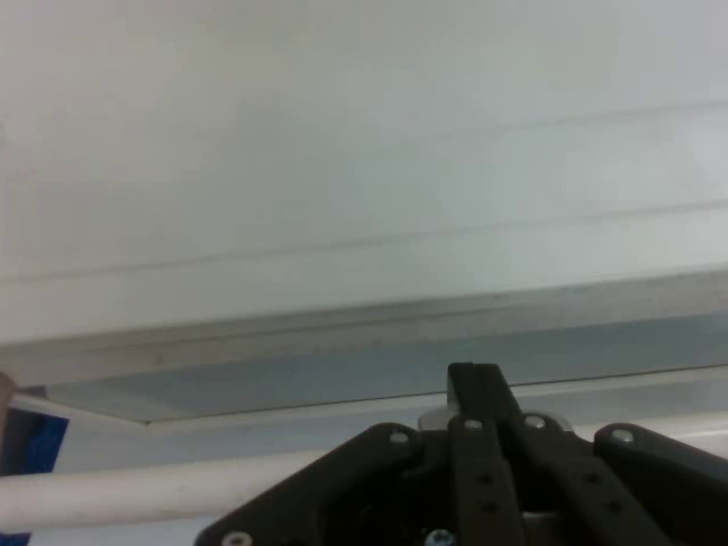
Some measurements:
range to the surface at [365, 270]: 21.4cm.
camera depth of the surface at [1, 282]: 22.1cm.
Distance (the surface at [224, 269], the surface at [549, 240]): 10.1cm.
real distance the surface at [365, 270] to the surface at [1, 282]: 11.6cm.
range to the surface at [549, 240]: 21.2cm.
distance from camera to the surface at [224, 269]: 21.6cm.
